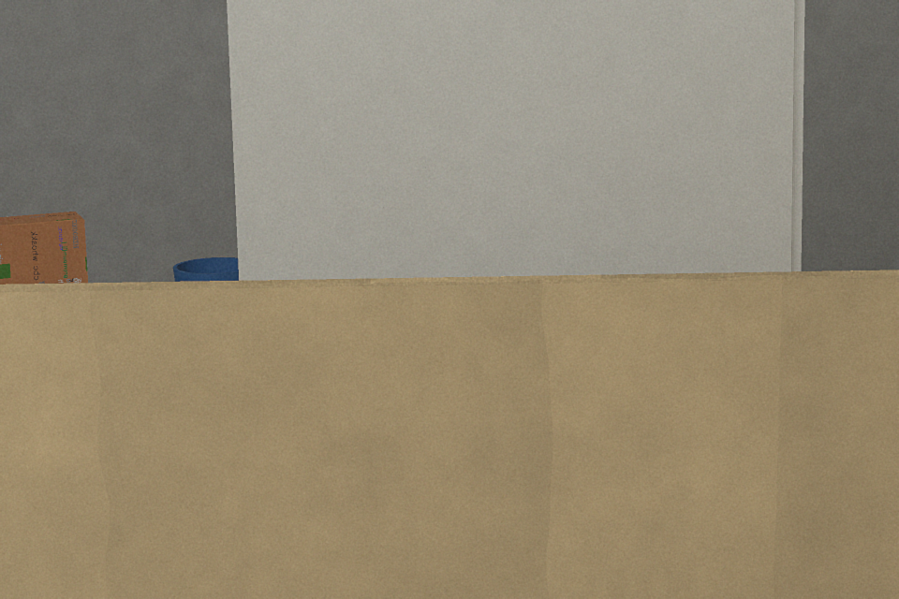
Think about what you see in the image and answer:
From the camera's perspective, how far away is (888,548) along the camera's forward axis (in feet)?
3.764

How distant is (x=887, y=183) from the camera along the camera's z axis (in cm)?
511.7

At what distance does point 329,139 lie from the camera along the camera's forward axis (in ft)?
5.127

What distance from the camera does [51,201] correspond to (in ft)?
14.612

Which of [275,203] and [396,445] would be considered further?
[275,203]

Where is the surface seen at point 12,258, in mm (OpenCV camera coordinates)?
(-345, -32, 1713)

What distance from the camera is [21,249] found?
1.714 metres

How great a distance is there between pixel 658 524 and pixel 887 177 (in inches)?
161.11

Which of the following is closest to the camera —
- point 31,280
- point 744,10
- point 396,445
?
point 396,445

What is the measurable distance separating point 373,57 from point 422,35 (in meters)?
0.040

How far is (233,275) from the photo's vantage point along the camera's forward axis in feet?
5.847

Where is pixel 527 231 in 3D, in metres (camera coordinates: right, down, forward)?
(0.056, -0.049, 1.555)

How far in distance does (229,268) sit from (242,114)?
295 mm

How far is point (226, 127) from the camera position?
4547 mm

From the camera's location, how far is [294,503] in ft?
3.773

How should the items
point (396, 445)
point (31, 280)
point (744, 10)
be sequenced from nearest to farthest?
point (396, 445) < point (744, 10) < point (31, 280)

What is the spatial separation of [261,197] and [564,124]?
0.750 ft

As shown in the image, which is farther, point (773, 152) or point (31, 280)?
point (31, 280)

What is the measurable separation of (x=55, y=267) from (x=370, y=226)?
0.300 metres

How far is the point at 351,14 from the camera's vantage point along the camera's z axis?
1540mm

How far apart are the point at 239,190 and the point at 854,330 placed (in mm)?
596

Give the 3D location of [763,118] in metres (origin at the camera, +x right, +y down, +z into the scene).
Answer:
(0.219, -0.126, 1.511)

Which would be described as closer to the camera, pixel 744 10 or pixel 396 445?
pixel 396 445
